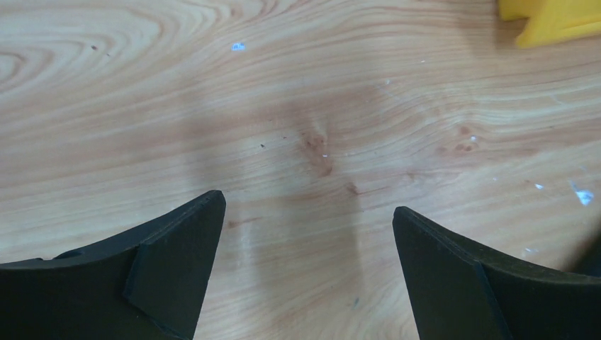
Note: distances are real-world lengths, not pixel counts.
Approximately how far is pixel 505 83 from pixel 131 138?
0.758 ft

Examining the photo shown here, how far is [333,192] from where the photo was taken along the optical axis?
0.185 meters

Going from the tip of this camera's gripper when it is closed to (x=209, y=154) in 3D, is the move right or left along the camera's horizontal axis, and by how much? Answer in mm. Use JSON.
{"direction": "left", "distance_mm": 57}

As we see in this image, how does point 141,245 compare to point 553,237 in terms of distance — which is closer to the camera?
point 141,245

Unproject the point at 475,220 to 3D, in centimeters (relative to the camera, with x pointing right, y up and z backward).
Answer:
(10.4, -2.9, -18.6)

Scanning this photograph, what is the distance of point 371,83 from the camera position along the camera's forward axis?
7.31 inches

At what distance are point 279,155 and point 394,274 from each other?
100 mm

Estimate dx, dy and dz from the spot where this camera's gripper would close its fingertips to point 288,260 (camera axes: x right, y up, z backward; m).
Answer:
(-0.010, -0.034, -0.035)

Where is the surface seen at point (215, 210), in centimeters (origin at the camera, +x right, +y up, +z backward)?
(-4.8, -1.9, -16.2)

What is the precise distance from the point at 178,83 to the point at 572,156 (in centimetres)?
24.6

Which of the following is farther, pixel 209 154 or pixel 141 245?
pixel 209 154

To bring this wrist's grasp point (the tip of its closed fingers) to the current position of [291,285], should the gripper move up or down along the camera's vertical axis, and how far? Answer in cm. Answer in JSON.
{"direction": "down", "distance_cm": 4.9}

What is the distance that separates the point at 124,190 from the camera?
0.598ft

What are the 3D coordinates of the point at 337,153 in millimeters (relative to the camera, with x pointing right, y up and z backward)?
(19, 12, -185)

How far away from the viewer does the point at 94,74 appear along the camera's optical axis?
182mm

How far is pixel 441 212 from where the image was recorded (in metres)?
0.186

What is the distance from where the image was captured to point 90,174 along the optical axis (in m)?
0.182

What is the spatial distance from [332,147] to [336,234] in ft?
0.171

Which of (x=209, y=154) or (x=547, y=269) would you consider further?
(x=209, y=154)

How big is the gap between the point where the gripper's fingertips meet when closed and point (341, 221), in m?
0.043

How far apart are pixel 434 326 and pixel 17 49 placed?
26.2 cm

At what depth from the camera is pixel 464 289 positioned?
8.2 centimetres

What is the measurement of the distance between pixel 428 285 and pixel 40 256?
0.216 meters

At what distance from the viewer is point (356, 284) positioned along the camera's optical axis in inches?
7.27

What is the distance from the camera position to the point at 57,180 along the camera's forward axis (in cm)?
18.1
